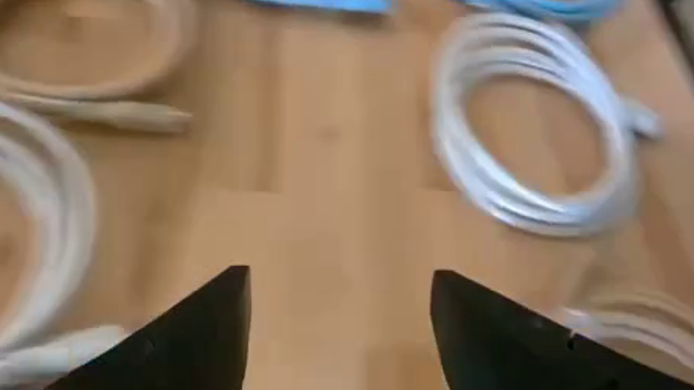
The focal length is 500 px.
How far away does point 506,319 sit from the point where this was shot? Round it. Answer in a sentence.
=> The camera sees point 506,319 at a depth of 8 centimetres.
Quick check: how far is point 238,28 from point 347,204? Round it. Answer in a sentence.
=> distance from point 238,28 to point 347,204 is roughly 14 centimetres
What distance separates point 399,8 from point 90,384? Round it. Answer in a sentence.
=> Point 90,384 lies at a distance from point 399,8 of about 35 centimetres.
